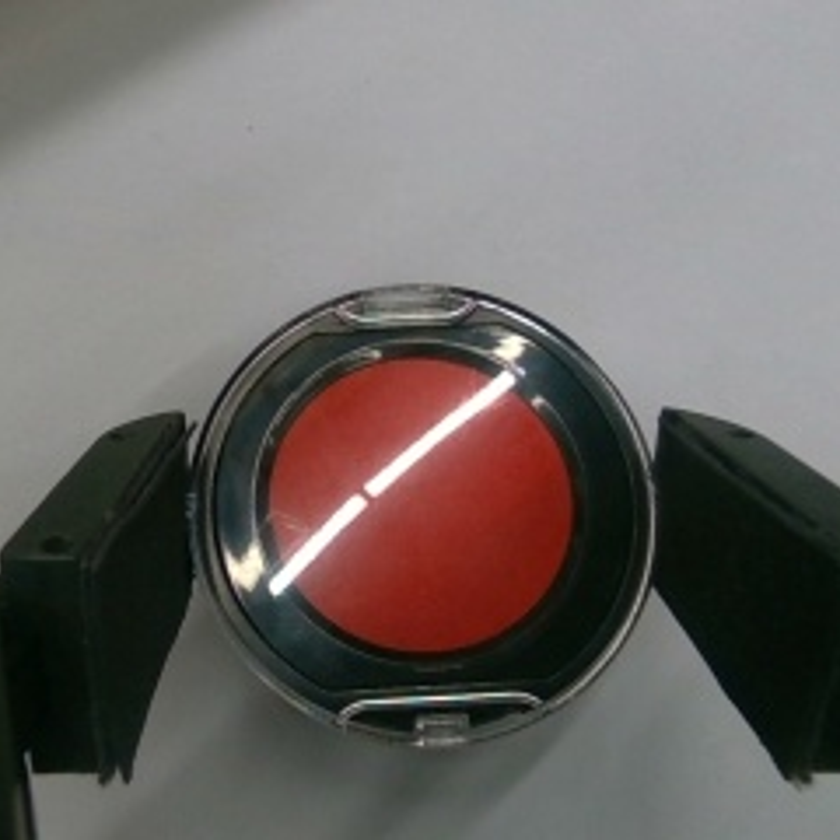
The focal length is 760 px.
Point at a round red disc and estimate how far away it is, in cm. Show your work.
Location: (418, 491)
Endpoints: (271, 505), (572, 505)
Apparent size = 572 - 271 = 301 px
Real size ≈ 3.4 cm
Distance from the camera = focal length * real size / apparent size = 760 * 3.4 / 301 = 8.6 cm
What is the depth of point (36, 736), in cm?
6.8
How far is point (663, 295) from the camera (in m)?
0.15
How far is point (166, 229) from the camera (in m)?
0.15
